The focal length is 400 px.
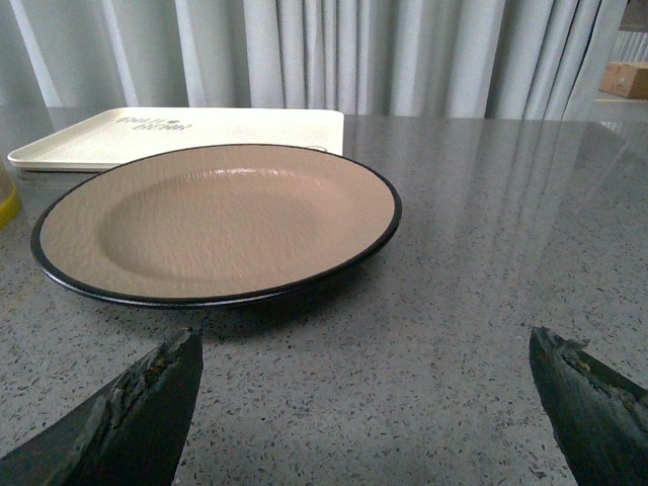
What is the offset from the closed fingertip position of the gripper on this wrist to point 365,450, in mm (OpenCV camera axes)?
(9, 60, 63)

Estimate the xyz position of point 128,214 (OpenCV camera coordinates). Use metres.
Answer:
(-0.139, -0.024, 0.284)

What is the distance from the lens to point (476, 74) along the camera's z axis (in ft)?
2.113

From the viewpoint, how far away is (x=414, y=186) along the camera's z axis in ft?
1.367

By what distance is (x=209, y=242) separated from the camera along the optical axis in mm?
280

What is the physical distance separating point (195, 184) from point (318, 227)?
0.118 metres

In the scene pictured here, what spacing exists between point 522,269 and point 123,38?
2.300 ft

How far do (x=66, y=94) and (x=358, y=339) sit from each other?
0.774 meters

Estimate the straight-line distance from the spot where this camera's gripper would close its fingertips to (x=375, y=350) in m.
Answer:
0.118

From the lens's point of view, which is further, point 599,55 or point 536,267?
point 599,55

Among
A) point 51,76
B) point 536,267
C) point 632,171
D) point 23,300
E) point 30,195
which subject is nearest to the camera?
point 23,300

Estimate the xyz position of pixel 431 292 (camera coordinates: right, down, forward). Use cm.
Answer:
(6.9, 2.8, 25.9)

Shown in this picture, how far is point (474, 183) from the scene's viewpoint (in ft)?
1.403

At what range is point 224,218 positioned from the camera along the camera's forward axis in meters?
0.307

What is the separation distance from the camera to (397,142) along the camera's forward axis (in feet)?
1.855

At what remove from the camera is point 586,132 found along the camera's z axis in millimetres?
634

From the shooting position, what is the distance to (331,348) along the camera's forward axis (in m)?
0.213

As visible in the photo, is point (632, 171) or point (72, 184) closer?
point (72, 184)

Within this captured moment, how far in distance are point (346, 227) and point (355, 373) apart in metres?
0.098

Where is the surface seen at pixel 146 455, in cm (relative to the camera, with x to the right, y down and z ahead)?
(-3.4, 3.9, 7.5)

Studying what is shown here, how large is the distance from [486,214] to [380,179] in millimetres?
126

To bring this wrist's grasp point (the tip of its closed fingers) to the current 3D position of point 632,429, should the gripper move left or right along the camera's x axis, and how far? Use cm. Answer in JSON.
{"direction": "right", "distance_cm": 4.6}

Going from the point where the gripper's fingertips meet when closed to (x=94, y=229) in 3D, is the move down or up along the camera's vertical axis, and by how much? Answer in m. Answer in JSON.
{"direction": "up", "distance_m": 0.034}

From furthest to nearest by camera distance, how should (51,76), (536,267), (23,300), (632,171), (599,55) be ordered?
1. (51,76)
2. (599,55)
3. (632,171)
4. (536,267)
5. (23,300)

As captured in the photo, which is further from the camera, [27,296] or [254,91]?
[254,91]

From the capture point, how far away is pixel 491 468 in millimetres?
158

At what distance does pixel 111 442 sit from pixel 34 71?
0.879 m
